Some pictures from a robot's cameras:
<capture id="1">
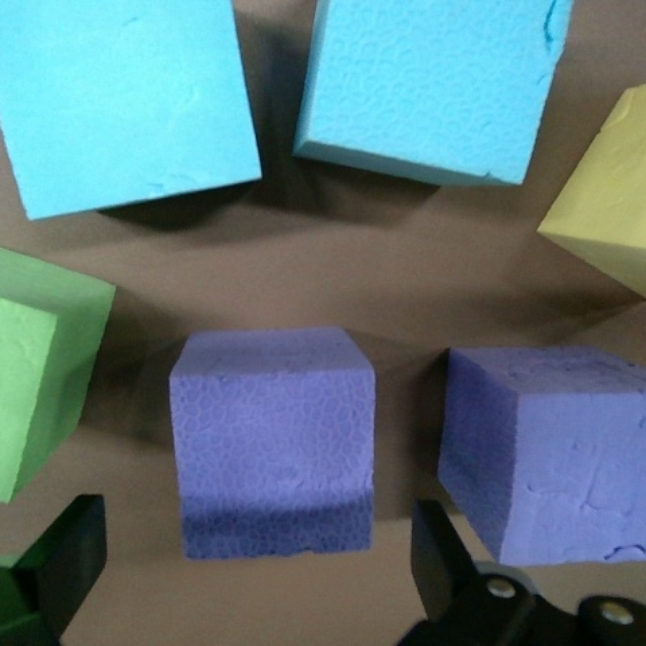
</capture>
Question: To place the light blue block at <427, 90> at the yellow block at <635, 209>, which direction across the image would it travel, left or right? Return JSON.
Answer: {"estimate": "right"}

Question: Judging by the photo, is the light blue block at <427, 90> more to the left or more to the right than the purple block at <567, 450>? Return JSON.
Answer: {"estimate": "left"}

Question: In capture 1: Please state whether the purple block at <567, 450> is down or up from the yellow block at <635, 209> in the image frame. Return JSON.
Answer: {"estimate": "down"}

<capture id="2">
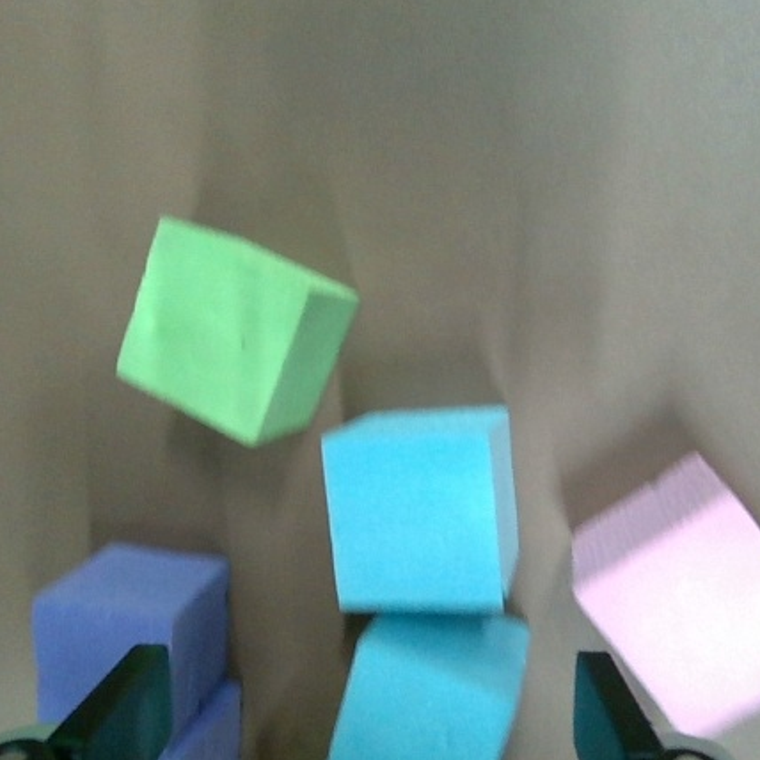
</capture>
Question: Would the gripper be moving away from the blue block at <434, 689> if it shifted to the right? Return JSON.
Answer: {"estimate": false}

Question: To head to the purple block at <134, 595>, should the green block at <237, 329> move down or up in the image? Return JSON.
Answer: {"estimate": "down"}

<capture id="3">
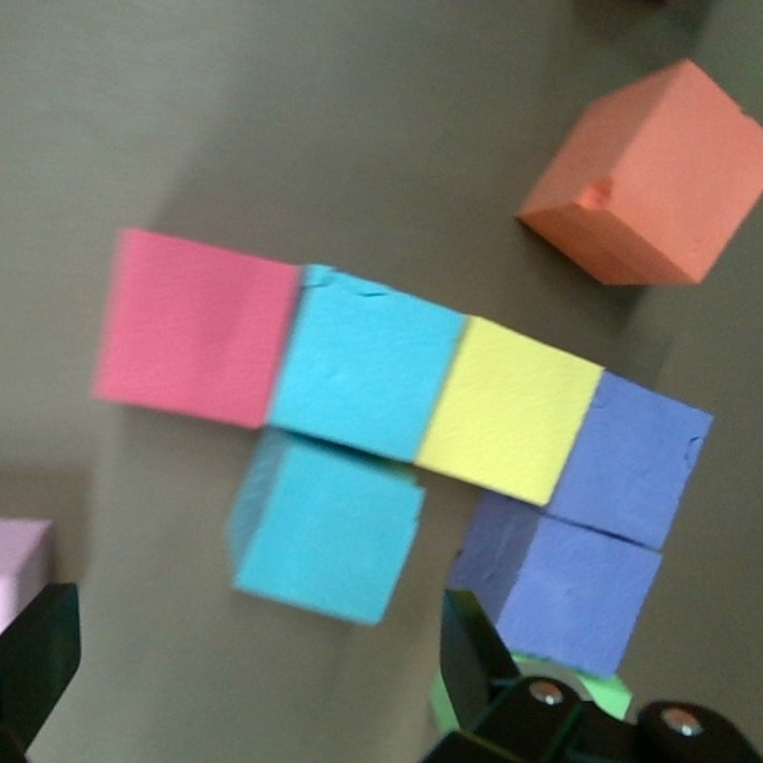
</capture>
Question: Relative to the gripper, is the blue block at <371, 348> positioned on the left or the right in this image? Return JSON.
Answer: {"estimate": "right"}

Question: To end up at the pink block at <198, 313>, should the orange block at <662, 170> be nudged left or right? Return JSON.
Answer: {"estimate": "left"}

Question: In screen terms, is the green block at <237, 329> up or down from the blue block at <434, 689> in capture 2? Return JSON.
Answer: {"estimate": "up"}

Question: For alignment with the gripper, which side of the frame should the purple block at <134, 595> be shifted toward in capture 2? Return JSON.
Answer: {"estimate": "right"}

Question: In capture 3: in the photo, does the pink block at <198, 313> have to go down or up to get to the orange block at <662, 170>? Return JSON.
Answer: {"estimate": "up"}

